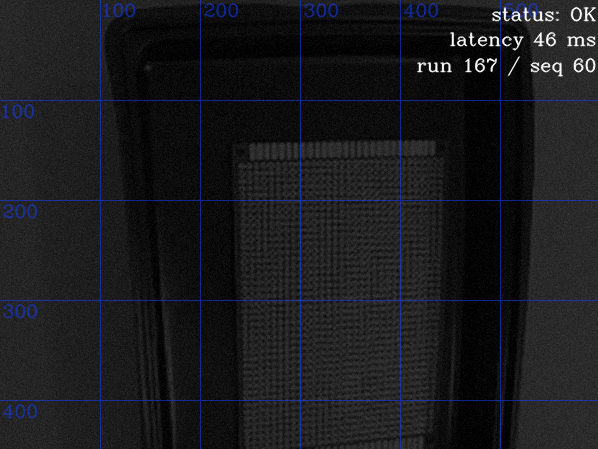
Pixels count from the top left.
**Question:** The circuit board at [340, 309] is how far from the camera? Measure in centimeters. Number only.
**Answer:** 28.7

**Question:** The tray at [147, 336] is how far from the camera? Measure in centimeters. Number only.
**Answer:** 23.9

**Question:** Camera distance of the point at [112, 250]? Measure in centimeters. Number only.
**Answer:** 26.3

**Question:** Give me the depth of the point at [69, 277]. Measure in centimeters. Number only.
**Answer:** 26.0

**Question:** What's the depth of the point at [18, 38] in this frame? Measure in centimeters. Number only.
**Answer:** 24.4

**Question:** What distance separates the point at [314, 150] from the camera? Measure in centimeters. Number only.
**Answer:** 27.5

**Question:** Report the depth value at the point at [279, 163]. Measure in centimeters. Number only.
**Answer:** 27.2

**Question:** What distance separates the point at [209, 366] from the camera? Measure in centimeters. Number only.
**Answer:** 27.7

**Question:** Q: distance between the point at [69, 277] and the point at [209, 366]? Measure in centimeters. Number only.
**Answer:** 5.9

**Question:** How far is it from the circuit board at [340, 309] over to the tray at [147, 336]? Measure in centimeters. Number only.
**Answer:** 7.8

